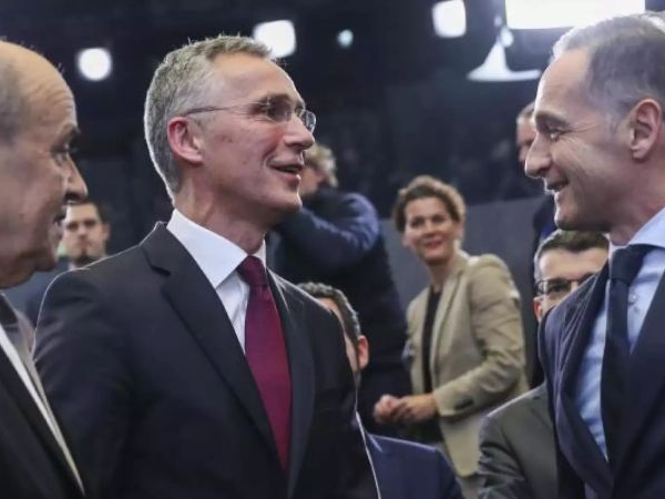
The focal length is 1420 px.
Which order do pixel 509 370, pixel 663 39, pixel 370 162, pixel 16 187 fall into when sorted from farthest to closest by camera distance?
pixel 370 162 > pixel 509 370 > pixel 663 39 > pixel 16 187

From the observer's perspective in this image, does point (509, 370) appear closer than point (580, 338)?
No

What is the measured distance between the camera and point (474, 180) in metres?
5.74

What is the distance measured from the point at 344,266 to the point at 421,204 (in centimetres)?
42

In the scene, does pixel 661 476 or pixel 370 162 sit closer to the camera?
pixel 661 476

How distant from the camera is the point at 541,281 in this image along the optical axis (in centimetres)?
342

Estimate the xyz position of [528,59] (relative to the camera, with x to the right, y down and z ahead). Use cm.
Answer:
(76, -74, 554)

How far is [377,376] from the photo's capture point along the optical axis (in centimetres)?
440

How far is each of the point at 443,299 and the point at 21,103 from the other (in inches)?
112

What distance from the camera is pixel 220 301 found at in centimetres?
222

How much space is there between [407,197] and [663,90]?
2.67m

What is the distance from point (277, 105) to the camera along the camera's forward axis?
7.83 ft

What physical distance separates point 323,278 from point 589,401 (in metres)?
2.37

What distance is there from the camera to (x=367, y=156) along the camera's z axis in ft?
18.9

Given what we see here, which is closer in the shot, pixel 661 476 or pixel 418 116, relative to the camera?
pixel 661 476

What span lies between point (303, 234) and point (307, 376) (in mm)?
2033

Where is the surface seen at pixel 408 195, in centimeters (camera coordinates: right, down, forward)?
(25, -18, 471)

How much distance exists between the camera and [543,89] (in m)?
2.14

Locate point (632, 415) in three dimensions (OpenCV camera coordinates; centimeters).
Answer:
(40, 22, 192)

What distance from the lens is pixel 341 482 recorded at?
2.31m

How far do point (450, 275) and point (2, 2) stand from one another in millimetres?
2401

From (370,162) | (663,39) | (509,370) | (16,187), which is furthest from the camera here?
(370,162)

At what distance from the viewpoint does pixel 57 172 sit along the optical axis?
1.76m
